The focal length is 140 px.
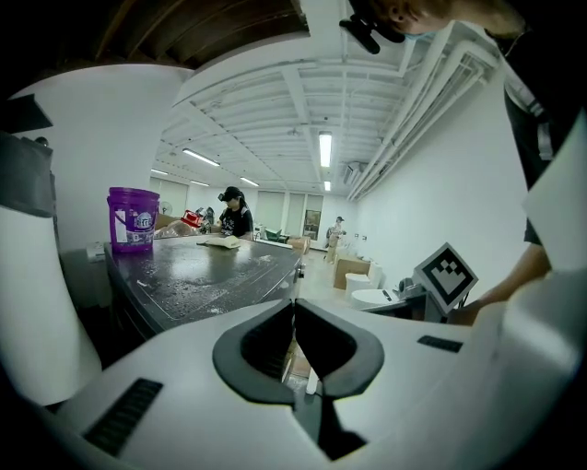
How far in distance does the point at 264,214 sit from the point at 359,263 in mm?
3360

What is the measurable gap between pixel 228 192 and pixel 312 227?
3.466 meters

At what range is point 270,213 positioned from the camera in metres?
4.677

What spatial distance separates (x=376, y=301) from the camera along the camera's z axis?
142.5 cm

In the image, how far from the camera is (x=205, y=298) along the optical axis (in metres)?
0.190

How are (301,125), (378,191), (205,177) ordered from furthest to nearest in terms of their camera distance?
(205,177) → (378,191) → (301,125)

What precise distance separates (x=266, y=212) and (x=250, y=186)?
1136 mm

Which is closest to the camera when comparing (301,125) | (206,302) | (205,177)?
(206,302)

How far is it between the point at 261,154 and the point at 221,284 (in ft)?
12.577

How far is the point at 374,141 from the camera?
2.044 meters

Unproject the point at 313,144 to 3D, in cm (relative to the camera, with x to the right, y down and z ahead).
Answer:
(37.9, -168.6, 230.0)

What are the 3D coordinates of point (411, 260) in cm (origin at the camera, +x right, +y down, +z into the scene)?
(155.7, 33.8, 151.0)

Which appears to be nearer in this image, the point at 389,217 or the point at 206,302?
the point at 206,302

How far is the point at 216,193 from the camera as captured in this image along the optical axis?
4.417m

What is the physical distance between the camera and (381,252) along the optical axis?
8.462 feet

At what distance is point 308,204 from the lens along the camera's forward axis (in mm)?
4599

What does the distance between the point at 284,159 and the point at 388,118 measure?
2666mm

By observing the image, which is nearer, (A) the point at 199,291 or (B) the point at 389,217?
(A) the point at 199,291

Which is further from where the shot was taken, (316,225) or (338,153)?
(316,225)

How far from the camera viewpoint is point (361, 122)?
1.648m

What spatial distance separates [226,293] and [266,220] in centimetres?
459.4

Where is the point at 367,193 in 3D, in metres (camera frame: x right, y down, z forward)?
(2.382, -1.353, 4.099)

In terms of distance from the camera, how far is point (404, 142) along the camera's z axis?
4.928 feet
